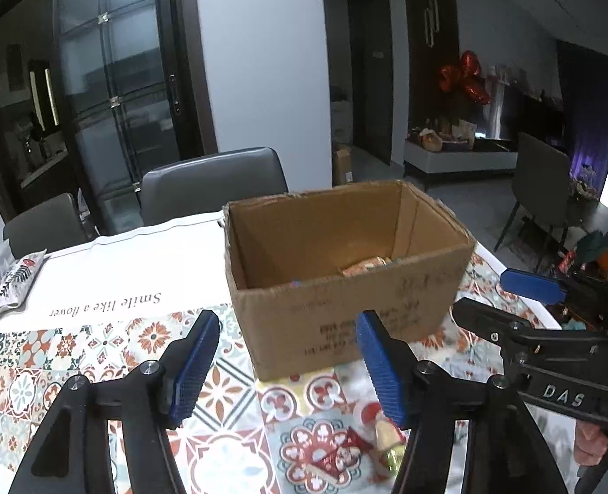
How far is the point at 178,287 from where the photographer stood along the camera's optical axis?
40.8 centimetres

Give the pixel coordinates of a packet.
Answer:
(15, 280)

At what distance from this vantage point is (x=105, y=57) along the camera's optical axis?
2.695 feet

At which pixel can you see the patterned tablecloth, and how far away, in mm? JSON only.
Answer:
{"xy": [84, 355], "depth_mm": 284}

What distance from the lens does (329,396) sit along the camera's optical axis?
0.263 m

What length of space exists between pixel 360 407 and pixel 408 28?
8.712 ft

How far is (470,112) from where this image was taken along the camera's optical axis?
221.3 cm

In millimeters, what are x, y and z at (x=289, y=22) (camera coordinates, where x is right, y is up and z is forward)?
(-47, 1050, 946)

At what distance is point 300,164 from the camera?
1.405m

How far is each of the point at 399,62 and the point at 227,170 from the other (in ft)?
7.750

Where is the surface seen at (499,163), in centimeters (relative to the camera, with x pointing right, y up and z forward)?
(214.5, 89.9, 228.3)

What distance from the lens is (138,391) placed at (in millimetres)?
61

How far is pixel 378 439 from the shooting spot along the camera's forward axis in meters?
0.207

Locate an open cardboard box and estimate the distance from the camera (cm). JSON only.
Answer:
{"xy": [348, 298], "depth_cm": 21.3}

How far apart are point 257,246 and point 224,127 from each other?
1068 mm

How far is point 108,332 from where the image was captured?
12.81 inches

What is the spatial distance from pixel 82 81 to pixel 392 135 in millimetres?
2724

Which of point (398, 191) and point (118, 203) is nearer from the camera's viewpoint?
point (398, 191)

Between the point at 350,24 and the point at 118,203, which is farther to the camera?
the point at 350,24

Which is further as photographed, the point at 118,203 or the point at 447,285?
the point at 118,203
